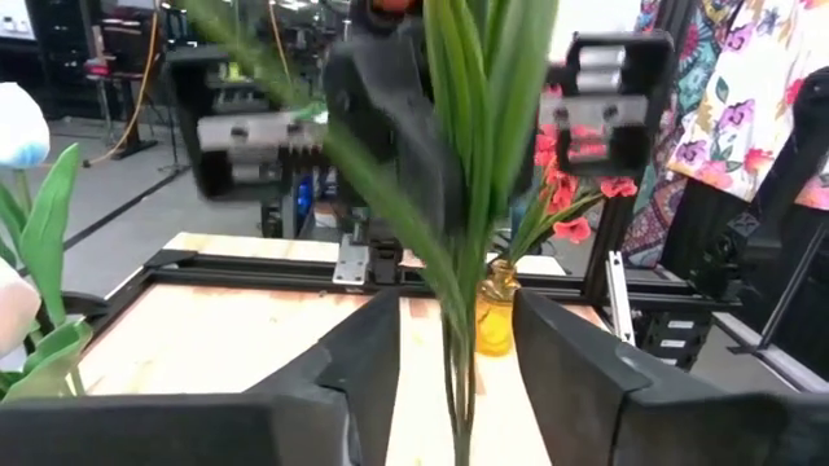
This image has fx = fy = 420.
Q1. To push the green leaf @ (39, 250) away from the red-orange artificial flower @ (571, 231), should I put my hand on the left or right side of the green leaf, as seen from the camera?
A1. right

Q2. From the camera's angle, does the red-orange artificial flower @ (571, 231) head right if it's pushed away from the green leaf?
A2. yes

